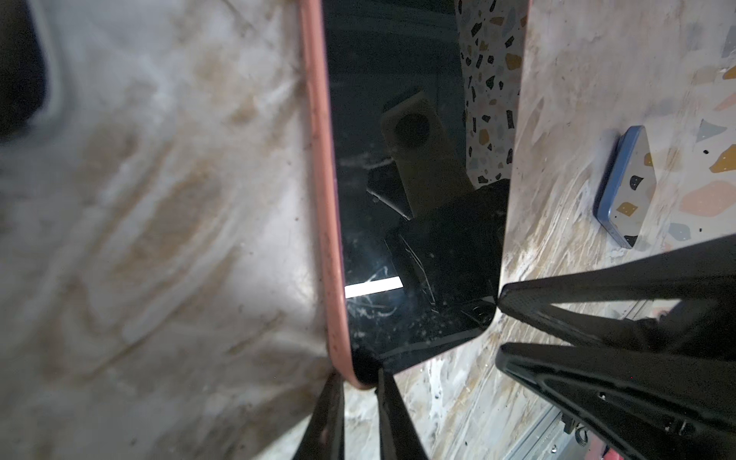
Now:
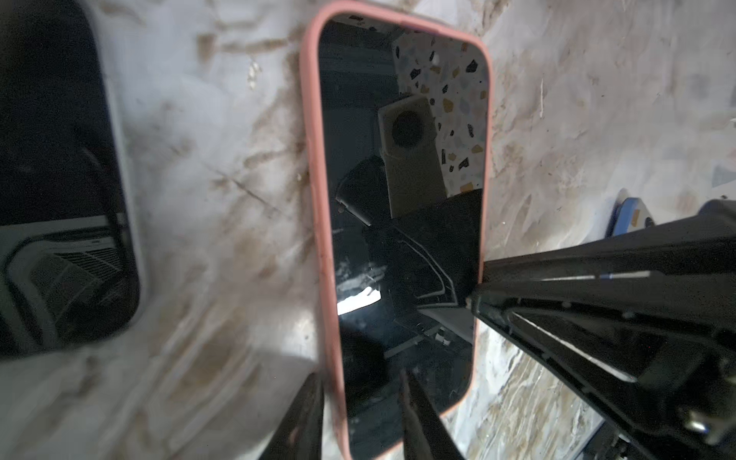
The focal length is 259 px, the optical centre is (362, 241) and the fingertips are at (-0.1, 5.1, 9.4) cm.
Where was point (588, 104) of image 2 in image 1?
[608, 1]
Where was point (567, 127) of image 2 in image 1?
[584, 24]
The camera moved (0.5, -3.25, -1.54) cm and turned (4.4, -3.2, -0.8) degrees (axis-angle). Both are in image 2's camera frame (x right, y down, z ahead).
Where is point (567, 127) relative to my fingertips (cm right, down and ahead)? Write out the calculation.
Same point in image 1: (584, 24)
Lens distortion: small
Without the rotation = (584, 24) rotated by (-4.4, 3.2, 0.8) degrees = (599, 49)
Disparity in y = 49 − 127 = -78 px
Pixels from centre = 49 − 241 = -192 px
Depth = (focal length × move down − pixels from centre × move ahead) ÷ disparity = (259 × (-3.25) − (-192) × (-1.54)) ÷ (-78) = (-841.75 − 295.68) ÷ (-78) = -1137.43 ÷ (-78) = 14.6 cm
Right of the camera ≈ 11.6 cm
Down from the camera ≈ -6.0 cm
Offset = (right, down, depth) − fingertips = (11.6, -6.0, 14.6) − (-0.1, 5.1, 9.4) = (11.7, -11.1, 5.2) cm
Between the fingers? no
